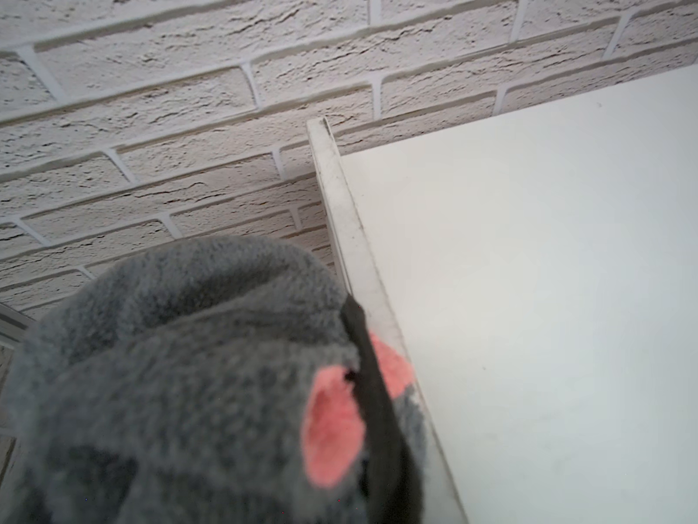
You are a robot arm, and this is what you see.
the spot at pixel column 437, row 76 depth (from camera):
14.0 inches
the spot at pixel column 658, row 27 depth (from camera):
14.5 inches
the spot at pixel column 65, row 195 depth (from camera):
13.9 inches
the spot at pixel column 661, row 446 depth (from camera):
3.5 inches
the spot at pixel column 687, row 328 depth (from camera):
4.3 inches
